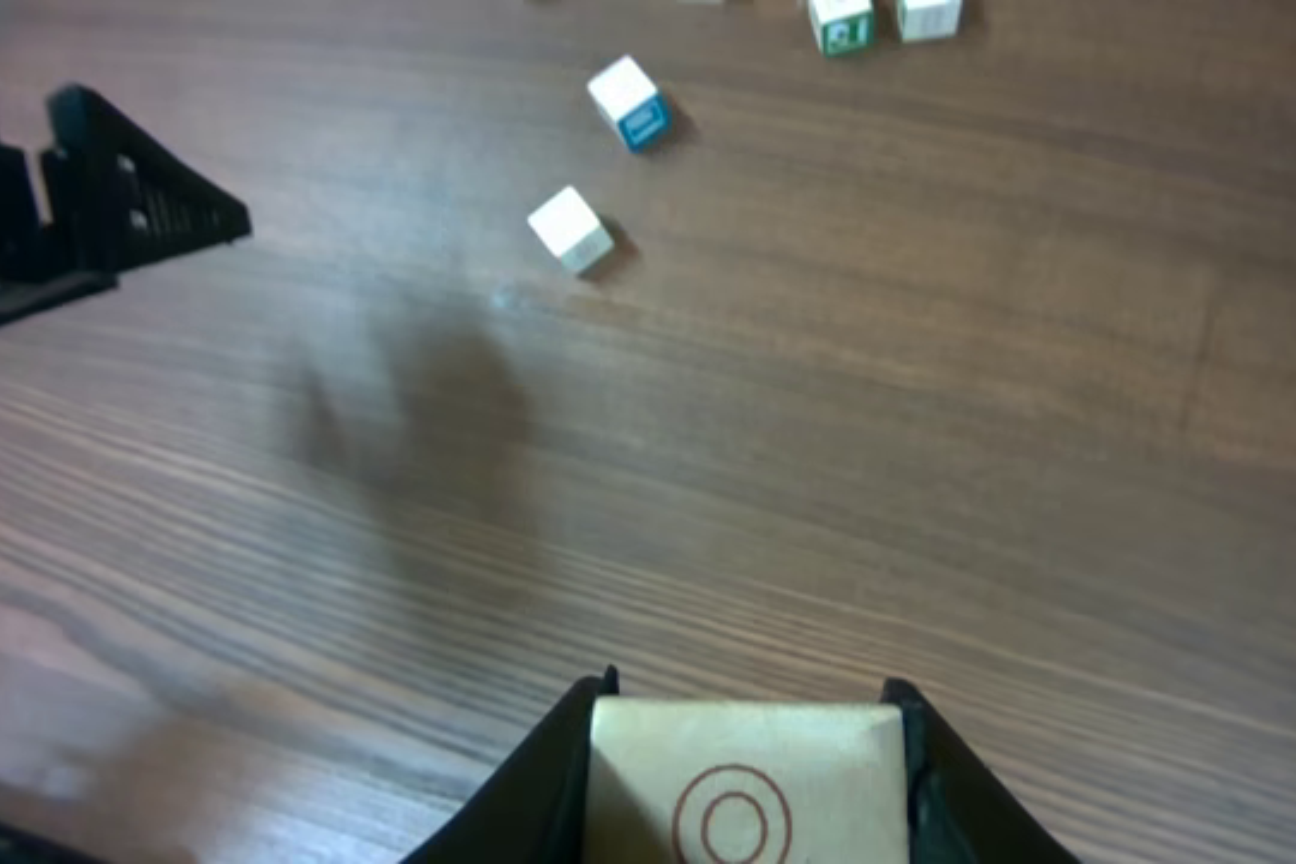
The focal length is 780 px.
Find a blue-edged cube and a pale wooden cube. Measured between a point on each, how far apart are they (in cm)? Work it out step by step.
Blue-edged cube: pixel (634, 106), depth ~ 42.6 cm
Pale wooden cube: pixel (570, 229), depth ~ 41.8 cm
Difference in the image plane ~ 7.7 cm
Depth difference = 42.6 - 41.8 = 0.8 cm
Distance = sqrt(difference in the image plane**2 + depth difference**2) = sqrt(7.7**2 + 0.8**2) = 7.7 cm
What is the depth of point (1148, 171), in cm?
41.4
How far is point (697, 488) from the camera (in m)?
0.412
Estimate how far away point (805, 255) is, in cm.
42.9
